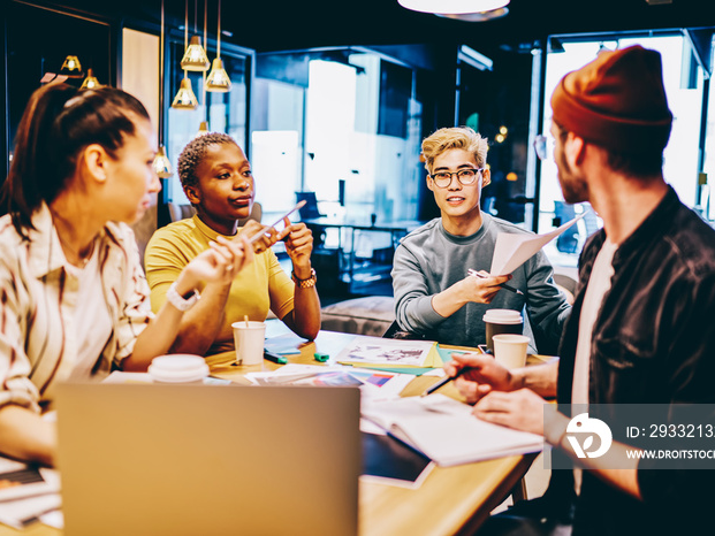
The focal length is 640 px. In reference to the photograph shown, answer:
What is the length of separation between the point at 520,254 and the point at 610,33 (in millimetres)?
4972

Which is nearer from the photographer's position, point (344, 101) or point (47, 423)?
point (47, 423)

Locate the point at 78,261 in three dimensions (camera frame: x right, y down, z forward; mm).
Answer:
(-645, -15, 1483)

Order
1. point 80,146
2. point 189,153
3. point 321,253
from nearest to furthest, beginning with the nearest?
point 80,146
point 189,153
point 321,253

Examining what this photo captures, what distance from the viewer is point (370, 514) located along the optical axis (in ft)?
3.14

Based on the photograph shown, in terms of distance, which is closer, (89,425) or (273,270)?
(89,425)

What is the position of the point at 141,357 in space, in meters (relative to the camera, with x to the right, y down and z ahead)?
(-0.57, 0.23, 1.68)

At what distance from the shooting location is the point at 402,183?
9.93 metres

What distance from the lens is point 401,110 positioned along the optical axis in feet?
30.9

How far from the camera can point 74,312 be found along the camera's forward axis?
141cm

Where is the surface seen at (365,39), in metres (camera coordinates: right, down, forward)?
(0.09, -2.44, 6.82)

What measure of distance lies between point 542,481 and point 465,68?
4887 millimetres

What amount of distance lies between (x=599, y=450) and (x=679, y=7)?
5.52m

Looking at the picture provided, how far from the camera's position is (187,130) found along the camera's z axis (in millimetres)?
6926

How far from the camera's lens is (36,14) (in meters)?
5.30

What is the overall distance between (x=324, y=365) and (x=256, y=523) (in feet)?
3.33

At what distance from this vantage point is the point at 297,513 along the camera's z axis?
80 cm

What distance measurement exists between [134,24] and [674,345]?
245 inches

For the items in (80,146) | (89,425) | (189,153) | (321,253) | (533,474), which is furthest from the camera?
(321,253)

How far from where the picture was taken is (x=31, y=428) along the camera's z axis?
42.4 inches

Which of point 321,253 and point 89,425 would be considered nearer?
point 89,425

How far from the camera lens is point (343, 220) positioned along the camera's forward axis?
8.52 metres

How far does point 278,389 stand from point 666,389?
2.48 feet
